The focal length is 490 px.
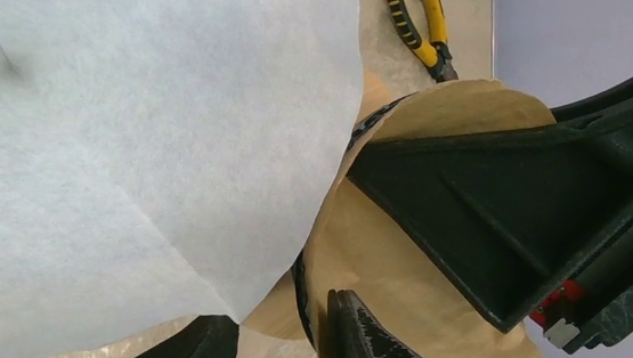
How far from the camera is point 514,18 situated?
0.58 meters

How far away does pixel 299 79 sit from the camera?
10.1cm

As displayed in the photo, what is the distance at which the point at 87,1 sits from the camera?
11.8 centimetres

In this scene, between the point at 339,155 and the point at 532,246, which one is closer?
the point at 339,155

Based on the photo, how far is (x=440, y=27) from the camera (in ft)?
1.50

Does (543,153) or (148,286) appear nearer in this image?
(148,286)

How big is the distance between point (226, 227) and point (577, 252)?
0.09 m

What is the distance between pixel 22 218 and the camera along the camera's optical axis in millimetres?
94

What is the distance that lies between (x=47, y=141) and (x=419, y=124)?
0.10 m

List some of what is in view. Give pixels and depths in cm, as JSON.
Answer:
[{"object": "brown filter", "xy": [397, 270], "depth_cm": 15.7}]

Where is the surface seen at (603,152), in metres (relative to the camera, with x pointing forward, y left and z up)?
(0.122, -0.071, 0.007)

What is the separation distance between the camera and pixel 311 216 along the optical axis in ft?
0.31

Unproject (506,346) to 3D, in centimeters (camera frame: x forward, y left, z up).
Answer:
(16.3, -6.5, -5.7)

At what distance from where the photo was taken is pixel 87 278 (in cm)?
8.6

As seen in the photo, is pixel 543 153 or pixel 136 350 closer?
pixel 543 153

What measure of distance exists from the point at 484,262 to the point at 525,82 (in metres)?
0.49

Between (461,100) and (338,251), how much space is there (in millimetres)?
57

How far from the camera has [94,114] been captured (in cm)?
12.6
